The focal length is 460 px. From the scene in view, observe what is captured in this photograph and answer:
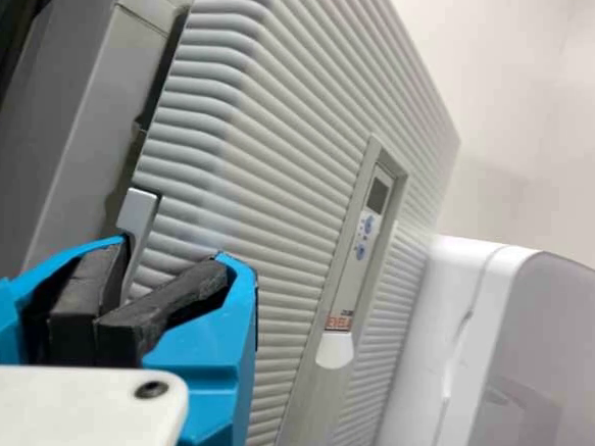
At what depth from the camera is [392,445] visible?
1.278 ft

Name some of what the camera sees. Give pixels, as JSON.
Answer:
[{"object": "small grey handle", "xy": [139, 212]}]

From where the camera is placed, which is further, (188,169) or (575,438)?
(575,438)

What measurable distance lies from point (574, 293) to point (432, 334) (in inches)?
4.87

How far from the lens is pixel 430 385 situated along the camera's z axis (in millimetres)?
377

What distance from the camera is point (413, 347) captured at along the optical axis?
0.399 m

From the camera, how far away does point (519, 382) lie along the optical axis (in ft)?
1.178

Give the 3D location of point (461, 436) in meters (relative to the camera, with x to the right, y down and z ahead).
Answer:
(0.122, 0.159, 0.343)

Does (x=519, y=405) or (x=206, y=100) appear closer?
(x=206, y=100)

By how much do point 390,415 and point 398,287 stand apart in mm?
120

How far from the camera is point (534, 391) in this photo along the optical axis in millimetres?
369

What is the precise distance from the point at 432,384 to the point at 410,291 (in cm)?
7.6

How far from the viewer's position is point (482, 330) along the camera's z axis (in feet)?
1.165

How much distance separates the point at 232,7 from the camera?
0.567 feet

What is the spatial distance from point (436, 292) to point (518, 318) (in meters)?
0.068

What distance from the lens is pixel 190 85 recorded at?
0.173 metres

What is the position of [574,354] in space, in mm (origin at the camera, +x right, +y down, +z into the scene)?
(237, 113, 393)
